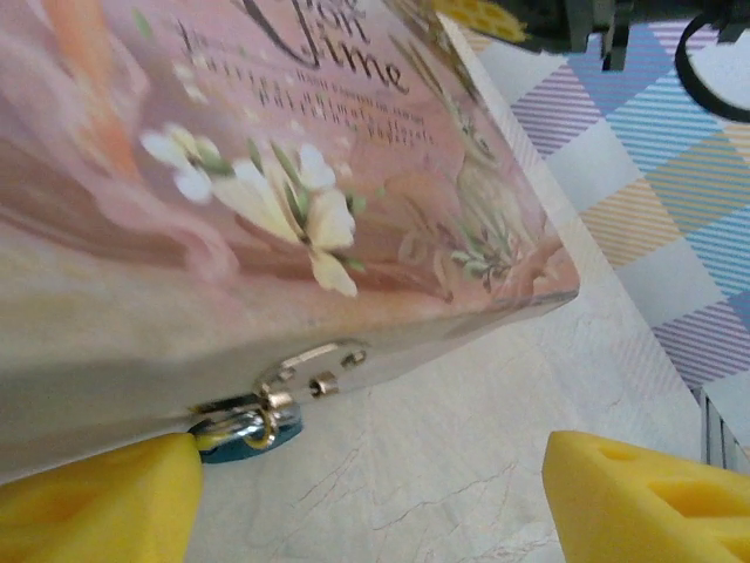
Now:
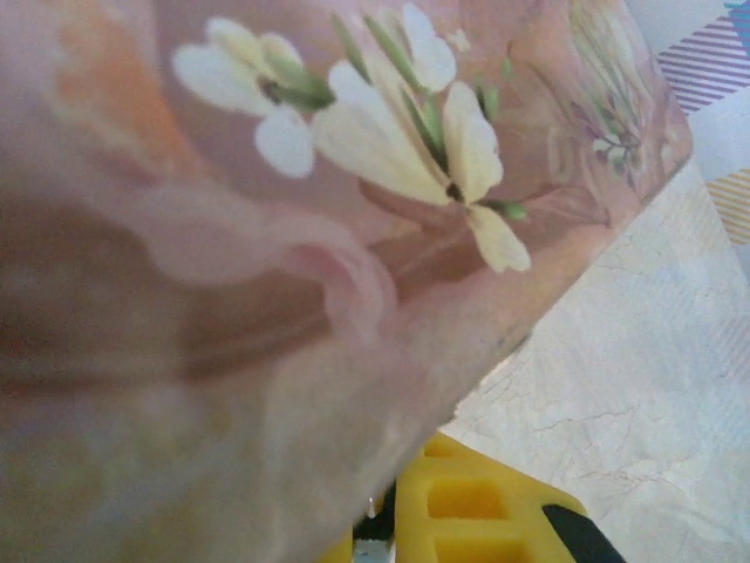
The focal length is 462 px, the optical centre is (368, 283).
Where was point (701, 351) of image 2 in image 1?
[588, 382]
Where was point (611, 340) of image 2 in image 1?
[477, 395]
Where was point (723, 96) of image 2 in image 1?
[578, 133]
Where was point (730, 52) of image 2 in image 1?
[575, 95]
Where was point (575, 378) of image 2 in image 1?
[432, 450]
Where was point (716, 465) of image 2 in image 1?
hidden
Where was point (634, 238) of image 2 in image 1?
hidden
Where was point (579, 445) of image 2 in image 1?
[440, 531]
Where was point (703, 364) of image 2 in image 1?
[591, 395]
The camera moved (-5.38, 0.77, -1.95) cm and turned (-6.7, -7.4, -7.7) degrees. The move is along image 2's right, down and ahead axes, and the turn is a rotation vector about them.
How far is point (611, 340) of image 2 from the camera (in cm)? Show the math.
Same point in image 1: (477, 395)
Lens distortion: small
Corrected for the turn = (477, 395) rotated by (6.7, 7.4, 7.7) degrees = (526, 360)
Disparity in x = 526 - 611 = -85 px
Pixels from centre = 526 - 368 = 158 px
Depth = (focal length · move right - pixels from centre · move ahead) / disparity = (462 · (-5.38) - 158 · (-1.95)) / (-85) = (-2485.56 - (-308.1)) / (-85) = -2177.46 / (-85) = 25.6 cm
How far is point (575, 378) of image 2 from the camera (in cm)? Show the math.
Same point in image 1: (432, 450)
Lens distortion: small
Corrected for the turn = (432, 450) rotated by (6.7, 7.4, 7.7) degrees = (471, 405)
Disparity in x = 471 - 575 = -104 px
Pixels from centre = 471 - 368 = 103 px
Depth = (focal length · move right - pixels from centre · move ahead) / disparity = (462 · (-5.38) - 103 · (-1.95)) / (-104) = (-2485.56 - (-200.85)) / (-104) = -2284.71 / (-104) = 22.0 cm
